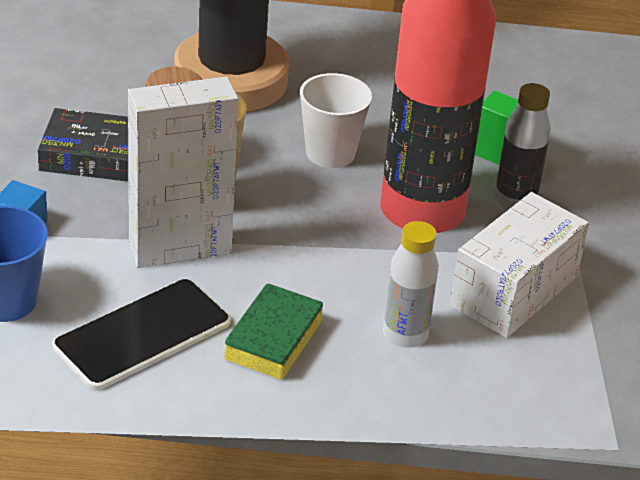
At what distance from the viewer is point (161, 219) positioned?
1.58 m

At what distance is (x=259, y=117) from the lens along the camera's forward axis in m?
1.81

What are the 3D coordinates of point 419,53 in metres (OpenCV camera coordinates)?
(0.092, -0.173, 1.554)

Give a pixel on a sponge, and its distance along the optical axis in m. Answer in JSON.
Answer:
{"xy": [273, 331], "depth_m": 1.517}

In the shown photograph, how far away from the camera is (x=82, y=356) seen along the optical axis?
59.05 inches

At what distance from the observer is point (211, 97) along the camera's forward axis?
59.62 inches

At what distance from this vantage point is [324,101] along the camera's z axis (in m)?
1.76

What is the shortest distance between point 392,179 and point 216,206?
0.19m

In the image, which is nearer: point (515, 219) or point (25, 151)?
point (515, 219)

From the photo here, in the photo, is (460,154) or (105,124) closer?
(460,154)

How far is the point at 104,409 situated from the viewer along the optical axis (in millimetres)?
1463

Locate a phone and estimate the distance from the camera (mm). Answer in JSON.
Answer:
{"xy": [140, 333], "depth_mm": 1528}

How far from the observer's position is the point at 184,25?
1.94 metres

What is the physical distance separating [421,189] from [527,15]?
2064 millimetres

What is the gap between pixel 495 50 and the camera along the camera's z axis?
1947mm

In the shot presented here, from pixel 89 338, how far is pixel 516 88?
625 mm

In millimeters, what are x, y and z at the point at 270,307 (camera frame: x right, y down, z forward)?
(-46, 62, 1542)

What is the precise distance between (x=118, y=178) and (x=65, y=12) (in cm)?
32.5

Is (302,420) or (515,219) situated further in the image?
(515,219)
